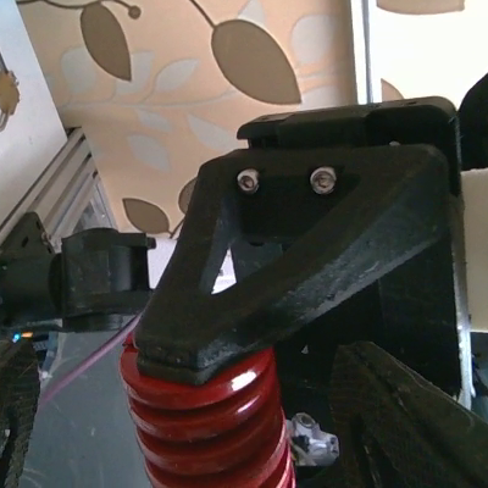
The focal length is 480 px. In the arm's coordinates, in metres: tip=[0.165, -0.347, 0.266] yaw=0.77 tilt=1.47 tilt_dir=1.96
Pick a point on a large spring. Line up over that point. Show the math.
Large spring: pixel (216, 433)
Going straight down, the gripper lands at: (190, 368)
Gap right in the image ≈ -0.005 m, ignoring height (the point only appears right of the landing spot because of the viewpoint)
Gap up in the image ≈ -0.014 m
Image right, in the arm's axes = (cos(yaw), sin(yaw)) = (cos(0.77), sin(0.77)) = (0.718, 0.696)
Image up, in the arm's axes = (-sin(yaw), cos(yaw)) = (-0.696, 0.718)
Move = gap right × image right + gap up × image up = -0.005 × (0.718, 0.696) + (-0.014) × (-0.696, 0.718) = (0.006, -0.014) m
Goal = tip + move = (0.165, -0.347) + (0.006, -0.014) = (0.171, -0.361) m
Length of the move = √(0.006² + (-0.014)²) = 0.015 m
Already lined up (within 0.02 m)? 0.015 < 0.02, so yes
